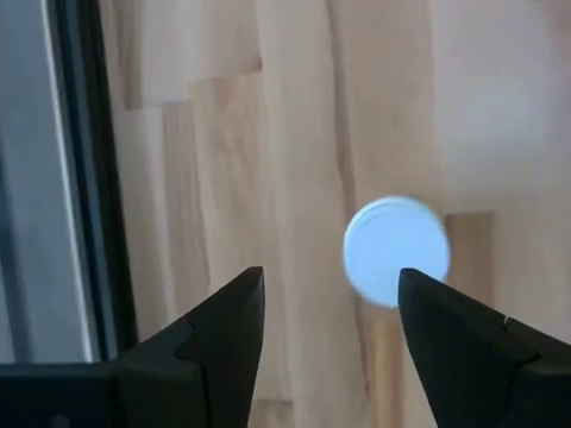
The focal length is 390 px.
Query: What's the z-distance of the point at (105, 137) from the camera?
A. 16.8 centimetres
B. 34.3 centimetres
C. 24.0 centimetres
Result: C. 24.0 centimetres
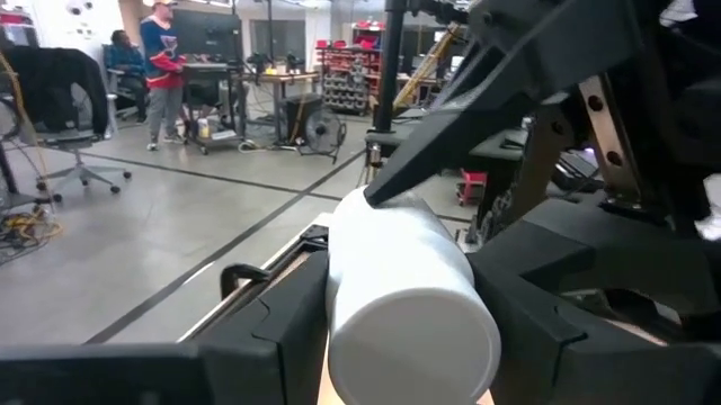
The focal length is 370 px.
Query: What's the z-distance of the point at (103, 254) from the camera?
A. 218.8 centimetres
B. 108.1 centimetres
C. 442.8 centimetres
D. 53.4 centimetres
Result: A. 218.8 centimetres
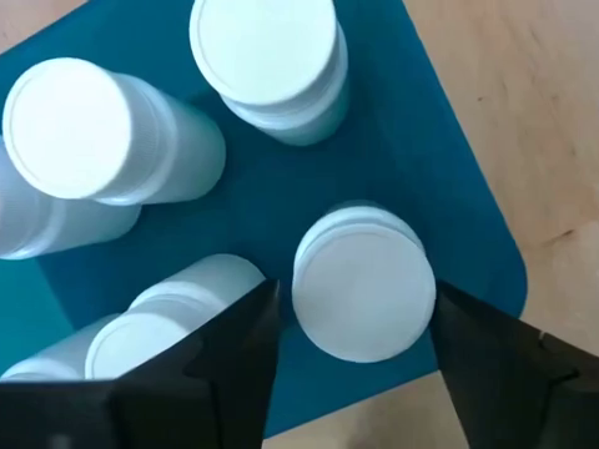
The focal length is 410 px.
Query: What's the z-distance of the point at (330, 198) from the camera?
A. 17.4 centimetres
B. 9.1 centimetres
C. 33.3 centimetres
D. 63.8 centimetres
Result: A. 17.4 centimetres
